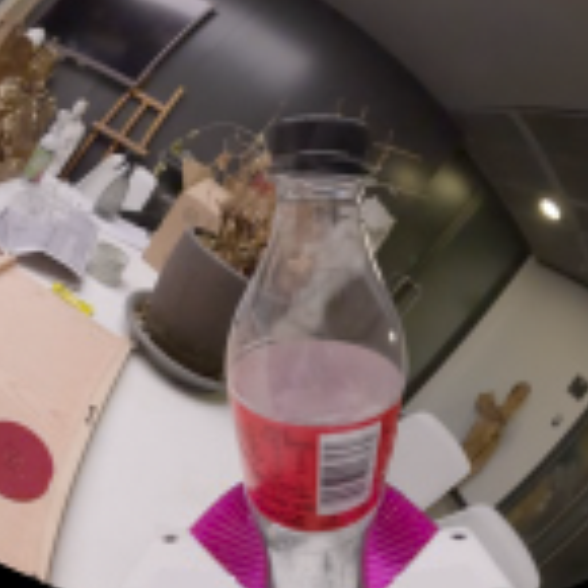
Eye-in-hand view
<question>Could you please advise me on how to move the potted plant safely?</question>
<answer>Hold the pot steady and keep it upright.</answer>
<question>Please estimate how far the point at [143, 346] lies from the table located at [103, 500]. A rough figure will do. Answer in a sentence.</question>
<answer>I'd say 0.3 m.</answer>
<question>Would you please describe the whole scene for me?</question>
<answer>This is an indoor room with a white table holding a dried-looking plant in a grey pot, some papers and other items. A clear bottle with a dark cap and a red label is in the foreground. Behind the table are dark walls, a screen, a small wooden ladder-like frame and white chairs.</answer>
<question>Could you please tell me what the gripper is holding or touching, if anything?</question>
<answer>A clear plastic bottle.</answer>
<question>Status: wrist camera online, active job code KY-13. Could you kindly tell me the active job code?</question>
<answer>The active job code is KY-13.</answer>
